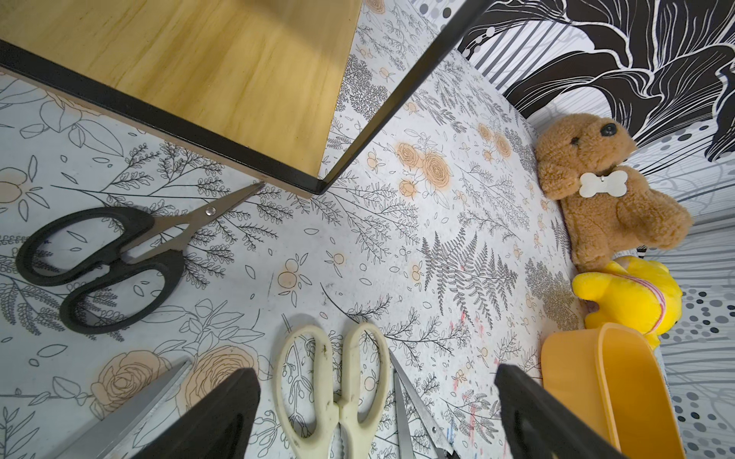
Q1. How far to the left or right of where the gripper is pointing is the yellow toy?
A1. right: 13.6 in

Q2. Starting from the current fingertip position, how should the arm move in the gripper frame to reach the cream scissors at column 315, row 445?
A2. left: 1.3 in, then down: 3.4 in, then forward: 0.8 in

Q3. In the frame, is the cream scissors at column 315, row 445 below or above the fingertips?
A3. below

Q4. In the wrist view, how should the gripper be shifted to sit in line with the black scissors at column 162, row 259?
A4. left: 4.5 in, then up: 0.4 in

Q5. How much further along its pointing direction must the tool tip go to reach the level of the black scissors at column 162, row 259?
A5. ~2.3 in

